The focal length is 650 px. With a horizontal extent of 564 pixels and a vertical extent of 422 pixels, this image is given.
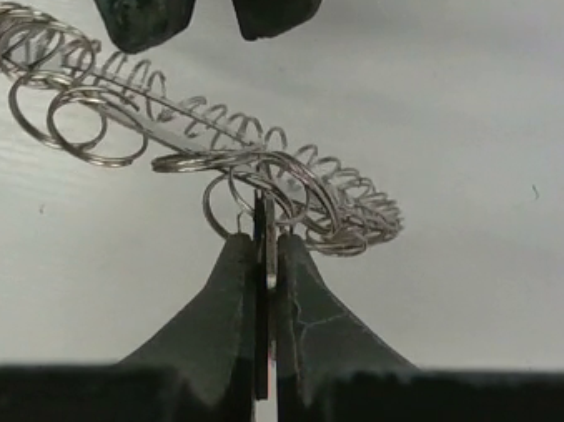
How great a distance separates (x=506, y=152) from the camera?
356 mm

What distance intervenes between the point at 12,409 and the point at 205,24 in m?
0.30

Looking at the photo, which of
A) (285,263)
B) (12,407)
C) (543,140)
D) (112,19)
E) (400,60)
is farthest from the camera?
(543,140)

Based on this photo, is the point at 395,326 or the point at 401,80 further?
the point at 395,326

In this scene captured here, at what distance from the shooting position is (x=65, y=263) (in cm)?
34.0

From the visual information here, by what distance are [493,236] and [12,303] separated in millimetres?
265

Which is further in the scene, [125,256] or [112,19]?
[125,256]

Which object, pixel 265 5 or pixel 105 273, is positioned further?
pixel 105 273

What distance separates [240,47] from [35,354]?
0.646 ft

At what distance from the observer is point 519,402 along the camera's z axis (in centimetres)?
3.4

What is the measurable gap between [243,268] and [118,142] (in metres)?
0.23

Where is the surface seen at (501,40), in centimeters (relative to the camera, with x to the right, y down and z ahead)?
(11.6, -9.0, 33.8)

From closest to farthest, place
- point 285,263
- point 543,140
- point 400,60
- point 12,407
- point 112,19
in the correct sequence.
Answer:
point 12,407 → point 112,19 → point 285,263 → point 400,60 → point 543,140

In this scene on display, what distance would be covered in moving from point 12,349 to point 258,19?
302mm

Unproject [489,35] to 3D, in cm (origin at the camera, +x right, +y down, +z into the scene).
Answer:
(10.9, -9.2, 33.6)

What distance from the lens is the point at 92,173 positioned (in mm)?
329

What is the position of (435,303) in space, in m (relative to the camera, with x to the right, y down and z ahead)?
(0.088, 0.052, 0.376)

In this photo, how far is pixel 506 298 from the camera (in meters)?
0.38

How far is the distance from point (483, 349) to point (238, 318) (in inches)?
12.86

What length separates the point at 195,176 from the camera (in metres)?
0.34

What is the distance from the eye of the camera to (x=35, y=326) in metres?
0.35

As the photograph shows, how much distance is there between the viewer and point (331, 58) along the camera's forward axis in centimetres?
32.8

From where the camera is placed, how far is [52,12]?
0.30 metres
